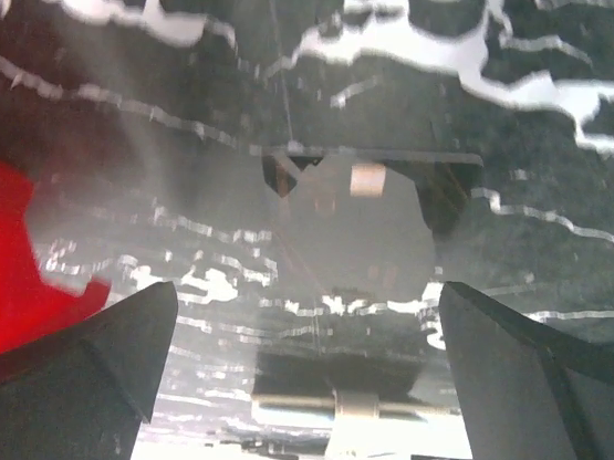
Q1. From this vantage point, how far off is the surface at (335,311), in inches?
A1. About 7.9in from the camera.

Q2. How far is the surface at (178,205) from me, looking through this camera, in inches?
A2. Looks like 5.4in.

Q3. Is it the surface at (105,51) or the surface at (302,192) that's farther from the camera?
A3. It would be the surface at (302,192).

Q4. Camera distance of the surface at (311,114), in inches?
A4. Its depth is about 4.1in.

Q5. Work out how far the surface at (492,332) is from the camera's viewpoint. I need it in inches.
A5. That's 4.2in.

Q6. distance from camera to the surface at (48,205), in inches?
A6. Around 5.6in.

